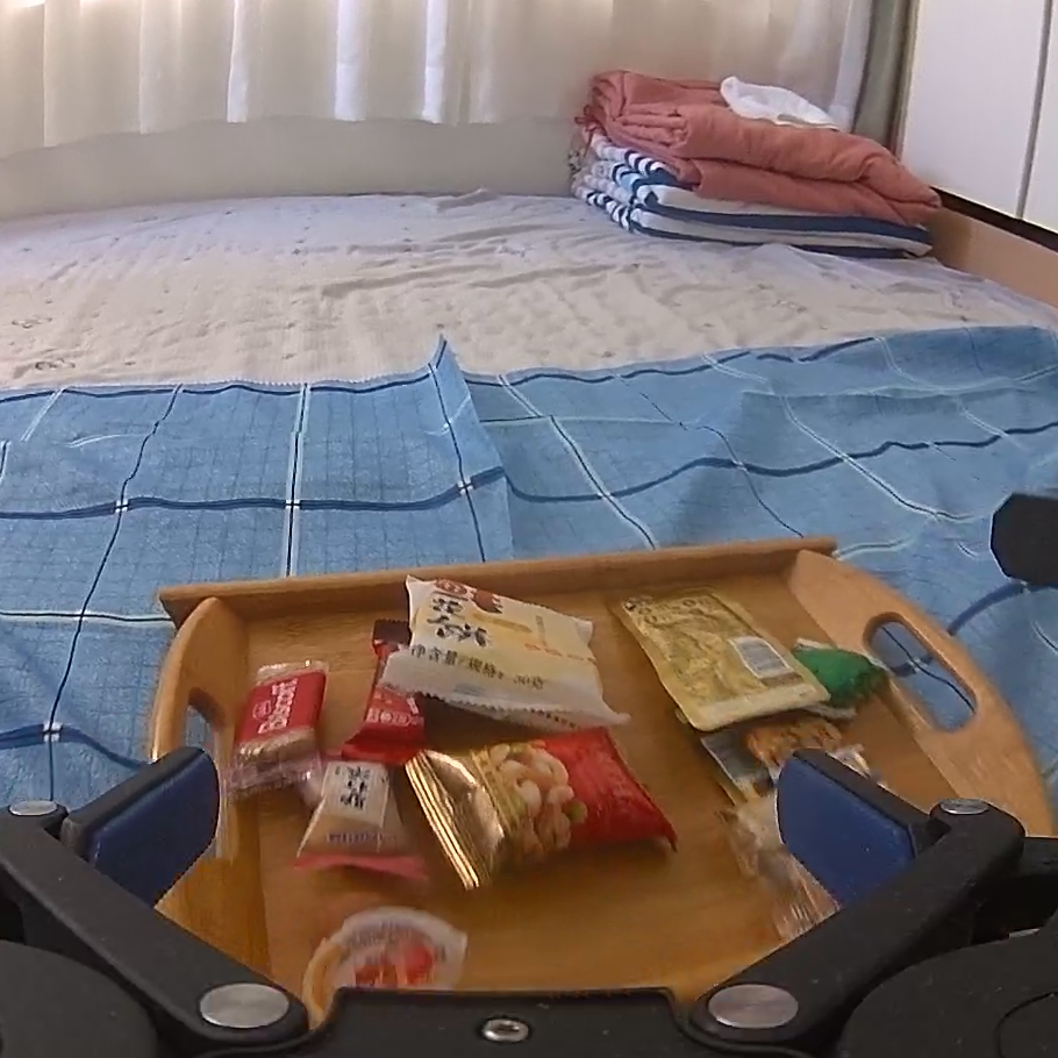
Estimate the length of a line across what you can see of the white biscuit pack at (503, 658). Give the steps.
Actual span ≈ 7.8 cm
Edge pixels: (412, 633), (603, 686)
Apparent span = √((603 - 412)² + (686 - 633)²) = 198 px
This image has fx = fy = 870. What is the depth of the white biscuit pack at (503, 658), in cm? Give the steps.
Distance from the camera = focal length · actual span / apparent span = 870 · 7.8 / 198 = 34.3 cm
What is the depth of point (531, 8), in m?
1.37
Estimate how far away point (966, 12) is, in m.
1.15
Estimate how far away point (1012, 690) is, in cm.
40.0
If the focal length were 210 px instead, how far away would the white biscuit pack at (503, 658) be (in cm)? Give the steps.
Distance from the camera = focal length · actual span / apparent span = 210 · 7.8 / 198 = 8.3 cm
